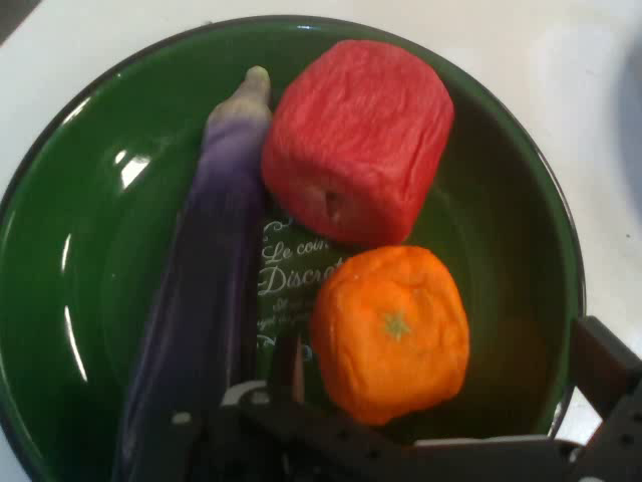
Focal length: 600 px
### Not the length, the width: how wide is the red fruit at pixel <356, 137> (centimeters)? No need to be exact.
approx. 6 centimeters

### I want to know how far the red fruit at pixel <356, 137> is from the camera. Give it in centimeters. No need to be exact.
approx. 21 centimeters

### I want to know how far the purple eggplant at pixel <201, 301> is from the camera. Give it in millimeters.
approx. 209 millimeters

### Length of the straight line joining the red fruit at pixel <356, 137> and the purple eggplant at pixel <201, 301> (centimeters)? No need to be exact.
approx. 8 centimeters

